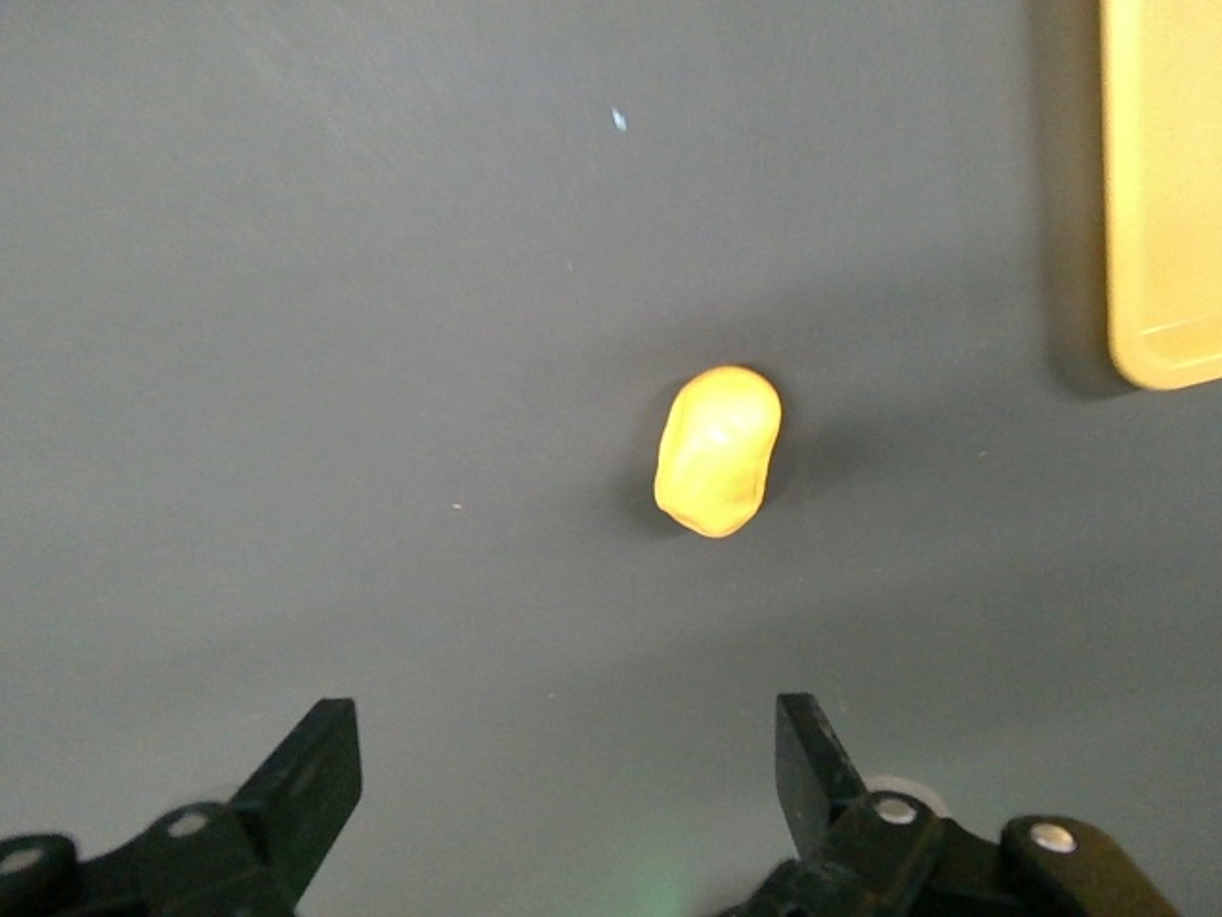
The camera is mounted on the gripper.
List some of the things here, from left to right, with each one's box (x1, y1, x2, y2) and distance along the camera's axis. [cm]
- yellow toy potato: [655, 365, 781, 539], 38.5 cm
- yellow plastic tray: [1102, 0, 1222, 390], 35.8 cm

